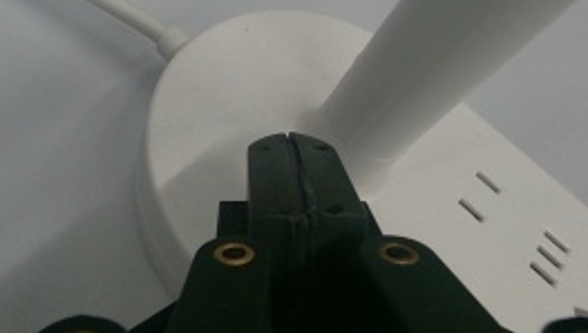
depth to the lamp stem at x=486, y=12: 3.1 inches
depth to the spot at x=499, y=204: 5.6 inches
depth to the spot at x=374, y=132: 3.8 inches
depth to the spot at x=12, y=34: 5.7 inches
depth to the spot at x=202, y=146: 4.6 inches
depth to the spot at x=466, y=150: 5.8 inches
